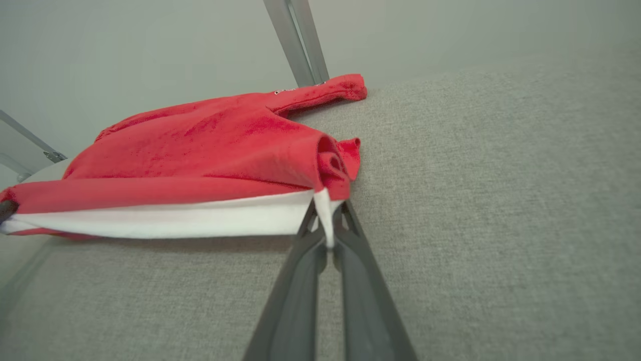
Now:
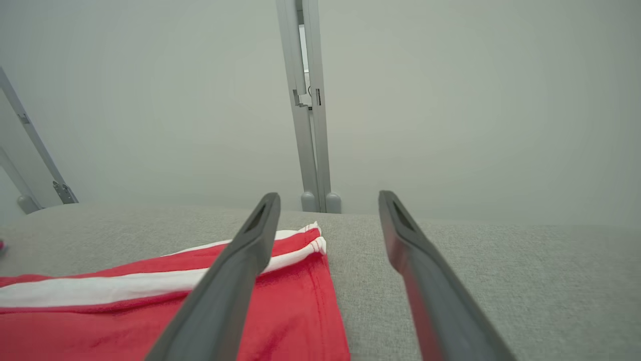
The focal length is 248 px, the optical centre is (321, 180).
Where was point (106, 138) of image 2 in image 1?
[63, 88]
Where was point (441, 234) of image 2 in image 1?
[489, 76]
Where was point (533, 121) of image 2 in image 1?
out of view
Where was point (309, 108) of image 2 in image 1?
out of view
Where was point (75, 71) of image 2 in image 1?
out of view
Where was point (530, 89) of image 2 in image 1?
out of view
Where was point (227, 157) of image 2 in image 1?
[198, 69]
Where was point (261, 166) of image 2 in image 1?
[240, 69]
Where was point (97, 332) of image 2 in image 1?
moved
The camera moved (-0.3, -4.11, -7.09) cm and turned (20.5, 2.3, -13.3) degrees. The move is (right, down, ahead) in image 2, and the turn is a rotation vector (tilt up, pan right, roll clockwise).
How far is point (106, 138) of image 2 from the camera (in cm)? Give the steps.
Match in image 1: (63, 88)
Lens distortion: too large to triangulate
Depth ≈ 74.5 cm
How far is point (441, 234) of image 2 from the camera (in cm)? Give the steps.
Match in image 1: (489, 76)
Lens distortion: small
With the camera's turn undone = (489, 76) rotated by (-20.5, -2.3, 13.3) degrees = (475, 207)
Disparity in x = 475 - 441 = 34 px
Pixels from centre = 475 - 321 = 154 px
Depth = (focal length * move right - pixels from centre * move ahead) / disparity = (248 * (-0.3) - 154 * (-7.09)) / 34 = (-74.4 - (-1091.86)) / 34 = 1017.46 / 34 = 29.9 cm
